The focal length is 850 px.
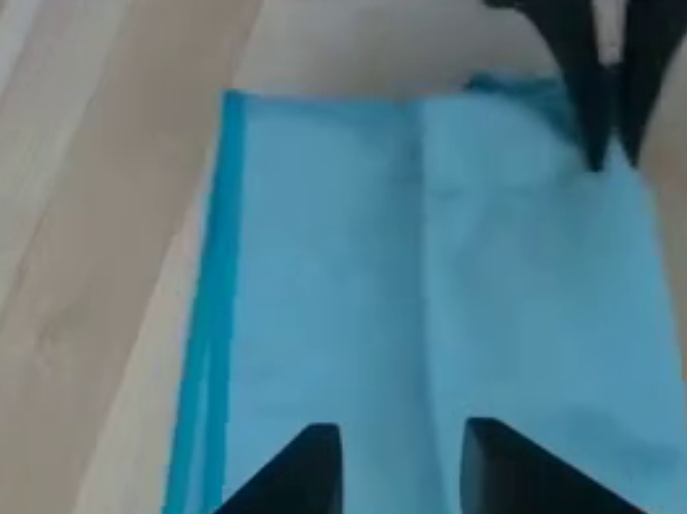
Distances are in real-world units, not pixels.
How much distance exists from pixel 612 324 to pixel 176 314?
0.482ft

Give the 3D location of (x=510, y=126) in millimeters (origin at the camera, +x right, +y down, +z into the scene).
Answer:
(57, -44, 296)

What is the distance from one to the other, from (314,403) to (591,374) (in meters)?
0.091

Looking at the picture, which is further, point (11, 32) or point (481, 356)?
point (11, 32)

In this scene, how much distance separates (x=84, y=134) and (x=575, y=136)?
0.174m

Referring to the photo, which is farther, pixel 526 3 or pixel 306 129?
pixel 306 129

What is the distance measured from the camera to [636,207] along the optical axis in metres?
0.293

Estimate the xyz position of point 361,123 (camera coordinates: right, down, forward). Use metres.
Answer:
(0.006, -0.048, 0.311)

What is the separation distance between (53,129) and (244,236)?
0.269ft

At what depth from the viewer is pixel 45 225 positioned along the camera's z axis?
298mm

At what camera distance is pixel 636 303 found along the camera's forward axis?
28.5 centimetres

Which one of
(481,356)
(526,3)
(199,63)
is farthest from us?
(199,63)

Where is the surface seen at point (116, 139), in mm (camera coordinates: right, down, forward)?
(-83, -42, 309)

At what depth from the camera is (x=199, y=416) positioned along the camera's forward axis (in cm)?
27.9

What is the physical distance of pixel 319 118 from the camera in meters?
0.312

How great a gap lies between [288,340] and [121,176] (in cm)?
8.6

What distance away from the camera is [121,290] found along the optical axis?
29.2 centimetres

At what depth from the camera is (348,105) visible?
1.028 ft

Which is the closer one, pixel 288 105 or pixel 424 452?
pixel 424 452

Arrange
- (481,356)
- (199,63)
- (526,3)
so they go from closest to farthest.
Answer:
(526,3) → (481,356) → (199,63)

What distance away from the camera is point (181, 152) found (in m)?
0.308

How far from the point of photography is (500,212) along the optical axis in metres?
0.293

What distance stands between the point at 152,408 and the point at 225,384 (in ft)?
0.085
